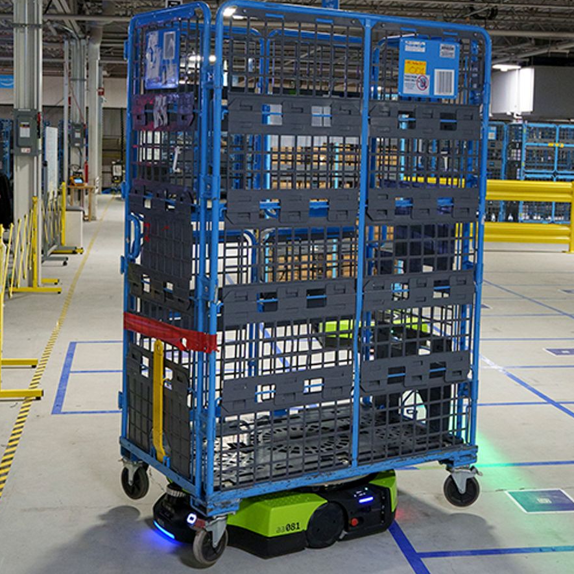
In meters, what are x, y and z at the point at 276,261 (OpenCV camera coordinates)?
(-0.06, -0.14, 5.22)

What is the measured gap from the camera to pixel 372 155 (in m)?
5.51

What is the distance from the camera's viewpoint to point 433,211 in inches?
222

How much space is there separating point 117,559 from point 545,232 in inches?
738

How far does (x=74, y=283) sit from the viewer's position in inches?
603

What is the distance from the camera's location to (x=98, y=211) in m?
30.6

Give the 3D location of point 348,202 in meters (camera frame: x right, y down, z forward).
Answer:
(0.35, -0.48, 5.29)

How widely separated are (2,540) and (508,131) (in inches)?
918

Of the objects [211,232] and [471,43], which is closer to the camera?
[211,232]

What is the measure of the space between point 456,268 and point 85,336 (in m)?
6.36

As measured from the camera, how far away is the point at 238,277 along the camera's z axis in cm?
507

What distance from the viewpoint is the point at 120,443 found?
6.01 meters

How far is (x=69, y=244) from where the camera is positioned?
762 inches

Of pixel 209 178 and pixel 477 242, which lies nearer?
pixel 209 178

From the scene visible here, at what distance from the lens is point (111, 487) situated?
6358 mm

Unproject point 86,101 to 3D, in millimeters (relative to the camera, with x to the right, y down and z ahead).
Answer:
(-7394, -6843, 34397)

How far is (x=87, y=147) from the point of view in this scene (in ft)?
98.5

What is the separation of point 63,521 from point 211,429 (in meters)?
1.43

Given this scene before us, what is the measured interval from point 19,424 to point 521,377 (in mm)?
5135

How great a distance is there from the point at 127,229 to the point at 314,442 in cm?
174

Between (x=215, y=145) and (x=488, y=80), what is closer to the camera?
(x=215, y=145)
